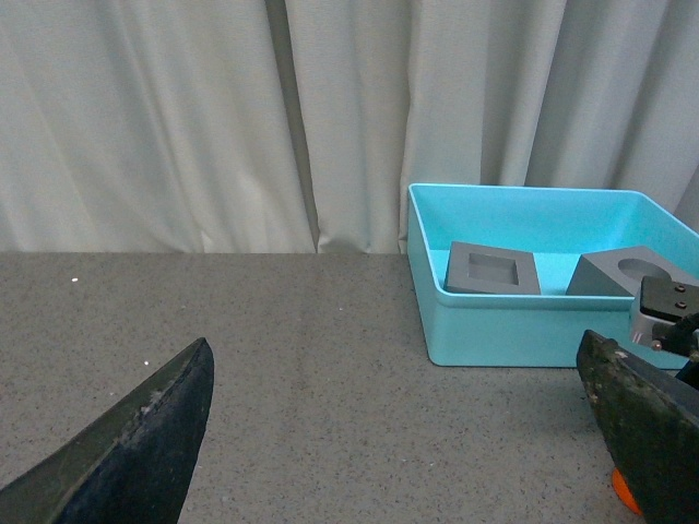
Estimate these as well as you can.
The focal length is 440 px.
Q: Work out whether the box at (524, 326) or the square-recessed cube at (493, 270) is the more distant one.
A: That's the square-recessed cube.
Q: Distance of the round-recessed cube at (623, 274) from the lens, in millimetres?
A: Close to 454 mm.
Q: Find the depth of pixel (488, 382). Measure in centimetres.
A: Maybe 43.6 cm.
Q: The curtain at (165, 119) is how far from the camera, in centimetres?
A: About 51.6 cm from the camera.
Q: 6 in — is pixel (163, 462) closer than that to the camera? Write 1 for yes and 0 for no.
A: 1
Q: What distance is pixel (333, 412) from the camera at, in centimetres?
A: Estimated at 40.3 cm.
